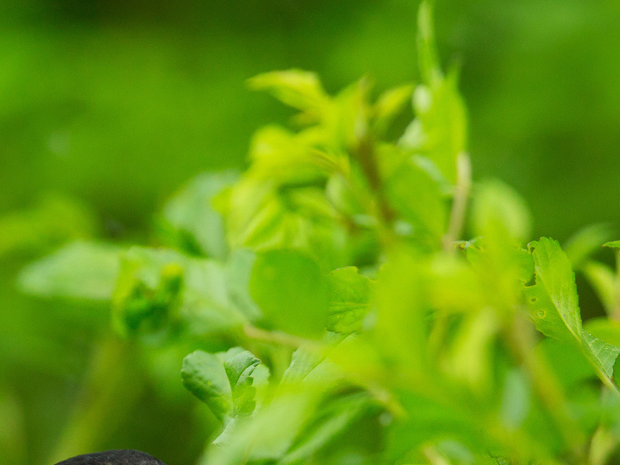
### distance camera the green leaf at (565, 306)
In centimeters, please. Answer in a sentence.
The camera is separated from the green leaf at (565, 306) by 51.5 centimeters.

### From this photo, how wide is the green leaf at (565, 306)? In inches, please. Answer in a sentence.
In reality, the green leaf at (565, 306) is 0.6 inches wide.

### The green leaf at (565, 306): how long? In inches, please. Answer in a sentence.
End to end, the green leaf at (565, 306) spans about 1.7 inches.

